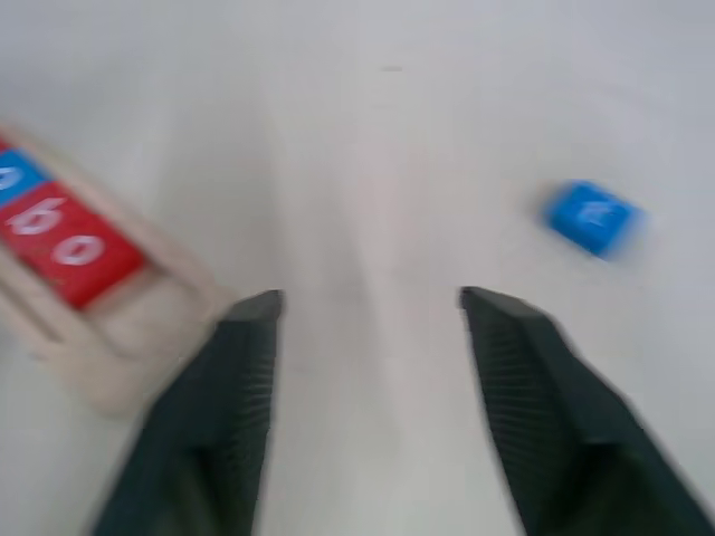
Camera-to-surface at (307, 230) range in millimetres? 201
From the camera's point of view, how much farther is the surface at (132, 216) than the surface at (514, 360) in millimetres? 111
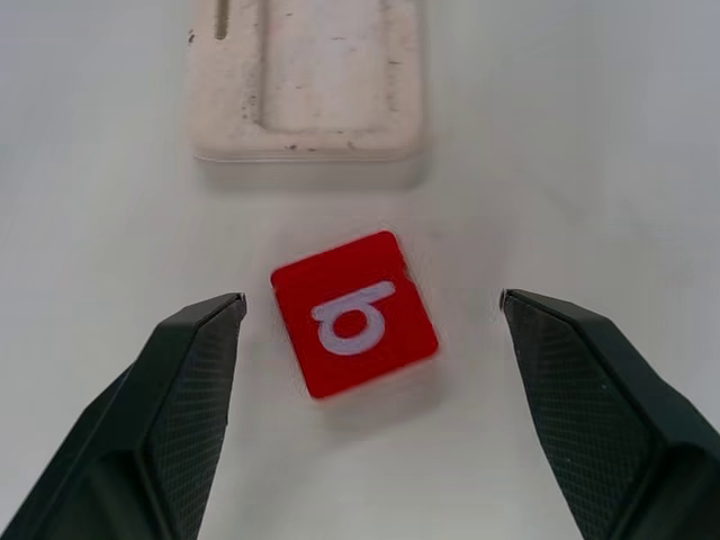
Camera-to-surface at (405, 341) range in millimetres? 110
